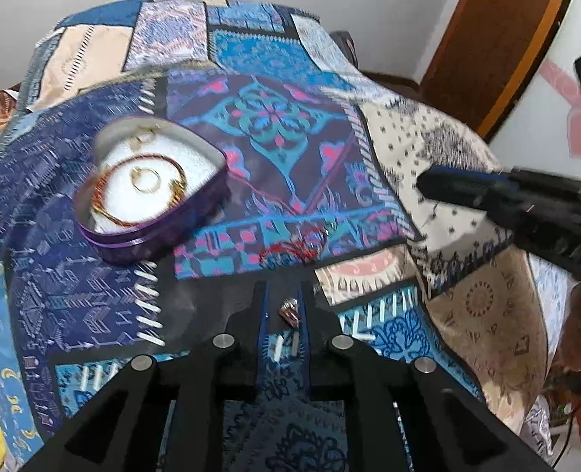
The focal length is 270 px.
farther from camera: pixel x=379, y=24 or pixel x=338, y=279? pixel x=379, y=24
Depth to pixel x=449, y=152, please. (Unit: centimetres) 25.1
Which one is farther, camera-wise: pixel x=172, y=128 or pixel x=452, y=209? pixel x=452, y=209
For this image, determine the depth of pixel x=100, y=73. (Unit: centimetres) 32.2
